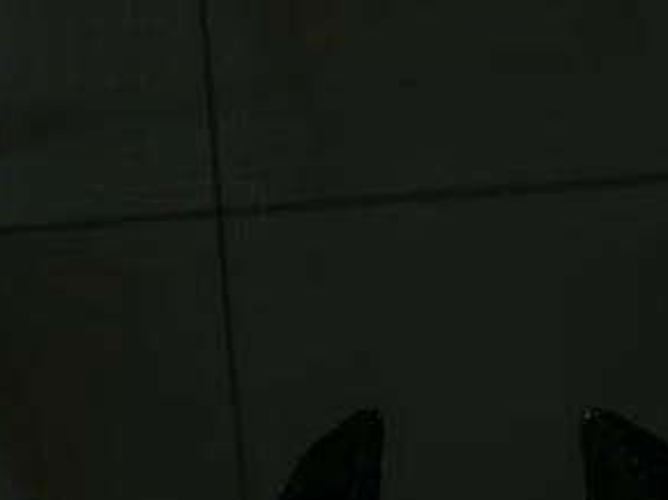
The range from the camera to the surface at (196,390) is 666 mm.
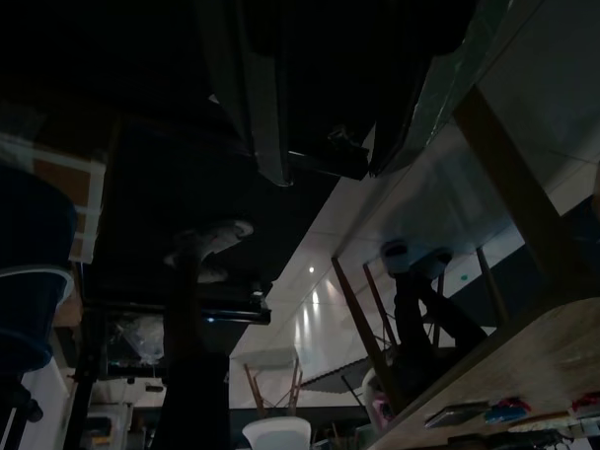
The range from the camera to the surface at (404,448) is 1158 mm.
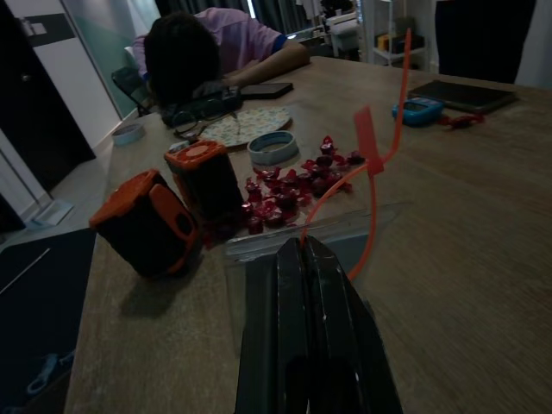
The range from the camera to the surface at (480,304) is 247 mm.
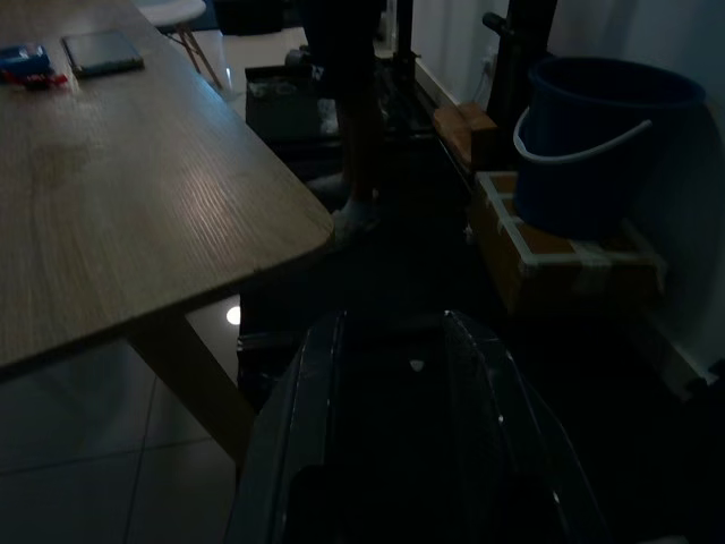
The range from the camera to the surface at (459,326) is 99 mm.
